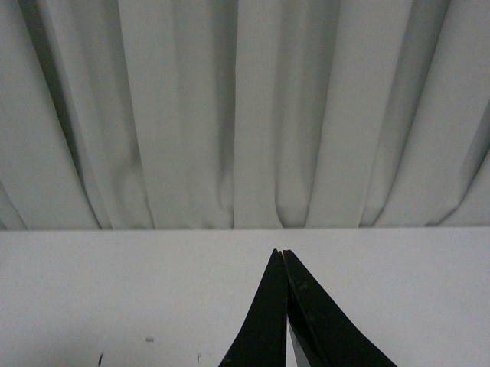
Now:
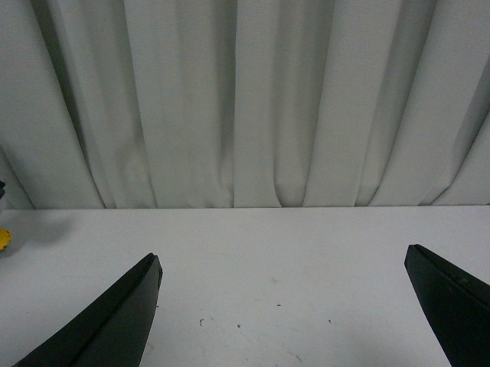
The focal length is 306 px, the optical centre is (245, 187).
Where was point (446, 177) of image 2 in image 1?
[455, 197]
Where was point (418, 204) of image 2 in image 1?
[425, 225]
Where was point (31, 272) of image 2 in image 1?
[19, 300]
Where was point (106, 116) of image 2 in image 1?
[100, 136]
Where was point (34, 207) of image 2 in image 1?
[26, 228]
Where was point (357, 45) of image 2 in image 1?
[362, 63]
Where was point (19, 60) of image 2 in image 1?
[10, 79]
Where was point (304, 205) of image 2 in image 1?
[306, 225]
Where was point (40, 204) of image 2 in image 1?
[33, 225]
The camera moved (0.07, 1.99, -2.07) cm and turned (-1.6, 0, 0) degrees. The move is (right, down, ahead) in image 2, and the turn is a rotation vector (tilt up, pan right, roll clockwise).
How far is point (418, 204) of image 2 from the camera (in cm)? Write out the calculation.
In image 1: (425, 225)
Lens distortion: small
Corrected for the turn = (425, 225) rotated by (1.6, 0, 0) degrees = (424, 216)
Shift in y = 216 - 204 = 12 px
Pixels from centre = 216 - 187 = 29 px
Depth = (focal length * move down - pixels from centre * move ahead) / shift = (306 * 1.99 - 29 * (-2.07)) / 12 = (608.94 - (-60.03)) / 12 = 668.97 / 12 = 55.7 cm
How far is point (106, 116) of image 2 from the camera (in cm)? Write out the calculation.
In image 1: (100, 136)
Lens distortion: small
Corrected for the turn = (100, 136) rotated by (1.6, 0, 0) degrees = (99, 127)
Shift in y = 127 - 116 = 11 px
Pixels from centre = 127 - 187 = -60 px
Depth = (focal length * move down - pixels from centre * move ahead) / shift = (306 * 1.99 - (-60) * (-2.07)) / 11 = (608.94 - 124.2) / 11 = 484.74 / 11 = 44.1 cm
